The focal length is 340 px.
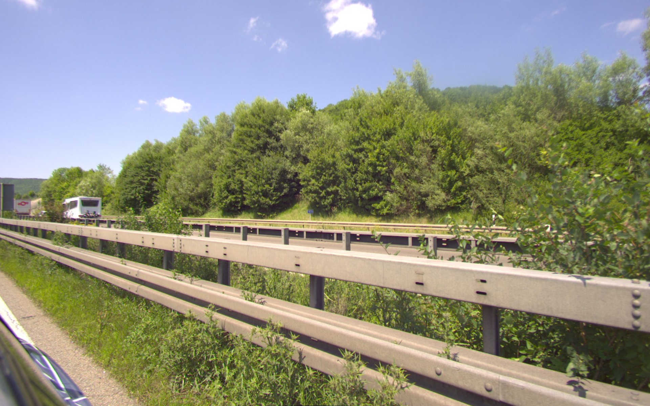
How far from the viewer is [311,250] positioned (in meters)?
13.2

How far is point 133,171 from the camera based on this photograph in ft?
194

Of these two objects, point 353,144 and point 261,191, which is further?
point 261,191

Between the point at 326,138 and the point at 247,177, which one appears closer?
the point at 326,138

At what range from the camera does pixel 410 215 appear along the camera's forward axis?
25.8m

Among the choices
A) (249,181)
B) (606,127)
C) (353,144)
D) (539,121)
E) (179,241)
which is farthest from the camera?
(249,181)

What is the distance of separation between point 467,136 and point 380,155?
6.74 meters

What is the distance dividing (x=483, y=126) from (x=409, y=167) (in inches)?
220

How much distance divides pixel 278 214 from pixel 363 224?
1510 cm

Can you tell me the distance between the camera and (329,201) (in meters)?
30.2

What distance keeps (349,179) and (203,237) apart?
2136 cm

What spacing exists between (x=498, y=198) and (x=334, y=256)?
13.9 metres

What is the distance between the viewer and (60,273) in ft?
20.7

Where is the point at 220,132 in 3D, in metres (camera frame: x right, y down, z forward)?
(-14.21, -9.60, 48.33)

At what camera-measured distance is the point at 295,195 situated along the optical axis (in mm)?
39802

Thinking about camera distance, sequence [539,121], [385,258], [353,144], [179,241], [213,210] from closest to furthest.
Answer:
[179,241]
[385,258]
[539,121]
[353,144]
[213,210]

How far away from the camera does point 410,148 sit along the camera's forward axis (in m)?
27.7

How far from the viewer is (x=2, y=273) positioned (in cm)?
780

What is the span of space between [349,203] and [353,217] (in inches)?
118

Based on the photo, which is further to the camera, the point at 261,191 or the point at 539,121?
the point at 261,191

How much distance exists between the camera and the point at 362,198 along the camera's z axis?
2927 centimetres

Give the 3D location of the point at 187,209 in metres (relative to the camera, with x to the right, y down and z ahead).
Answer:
(-18.39, 1.10, 46.82)

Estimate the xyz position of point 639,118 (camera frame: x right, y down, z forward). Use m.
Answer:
(17.55, -4.44, 18.53)
